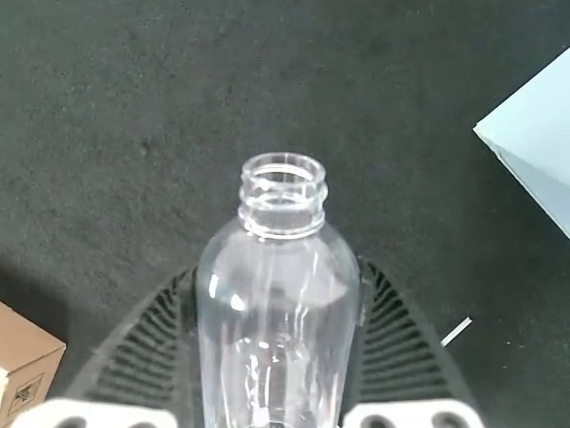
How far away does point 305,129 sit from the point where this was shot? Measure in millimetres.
261 millimeters or so.
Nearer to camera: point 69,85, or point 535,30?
point 535,30
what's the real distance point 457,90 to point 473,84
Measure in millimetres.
9 millimeters or so.
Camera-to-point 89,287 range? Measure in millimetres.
Roughly 304 millimeters.
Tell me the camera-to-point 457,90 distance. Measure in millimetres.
Maybe 241 millimeters.
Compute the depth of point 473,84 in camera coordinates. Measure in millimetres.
Roughly 239 millimeters.
